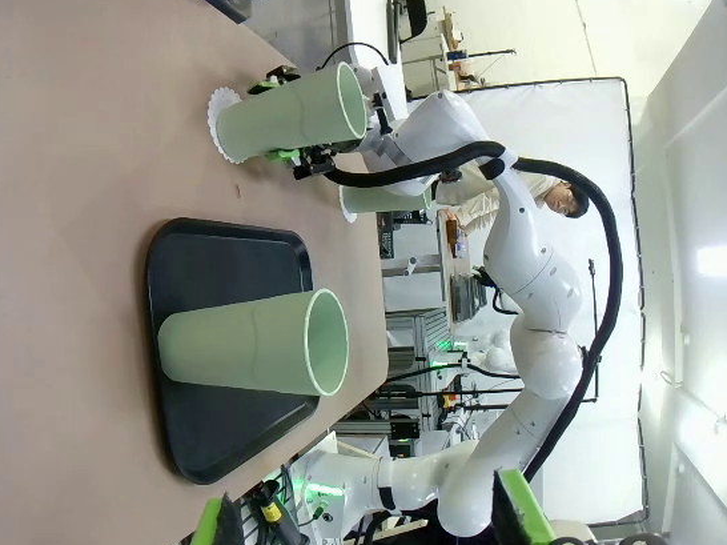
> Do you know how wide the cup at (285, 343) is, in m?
0.070 m
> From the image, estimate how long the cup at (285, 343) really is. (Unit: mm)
170 mm
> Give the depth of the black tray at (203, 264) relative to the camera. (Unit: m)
0.487 m
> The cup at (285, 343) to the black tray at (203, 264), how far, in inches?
7.5 in
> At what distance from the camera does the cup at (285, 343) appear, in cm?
35.3 cm
